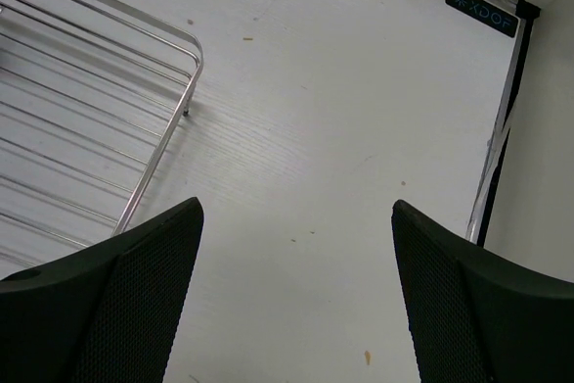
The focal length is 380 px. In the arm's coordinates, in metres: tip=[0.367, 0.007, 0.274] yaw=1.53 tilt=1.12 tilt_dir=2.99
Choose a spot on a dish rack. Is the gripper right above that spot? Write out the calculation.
Dish rack: pixel (99, 76)
Going straight down, the gripper lands at: (253, 234)
Gap right in the image: about -0.164 m
Gap up in the image: about 0.153 m
Image right, in the arm's axes = (cos(yaw), sin(yaw)) = (cos(1.53), sin(1.53)) = (0.041, 0.999)
Image up, in the arm's axes = (-sin(yaw), cos(yaw)) = (-0.999, 0.041)
Move = gap right * image right + gap up * image up = -0.164 * (0.041, 0.999) + 0.153 * (-0.999, 0.041) = (-0.160, -0.158) m
Target = tip + move = (0.367, 0.007) + (-0.160, -0.158) = (0.207, -0.151) m
Distance to move = sqrt((-0.160)^2 + (-0.158)^2) = 0.225 m
Lined up (within 0.02 m)? 0.225 >= 0.02, so no
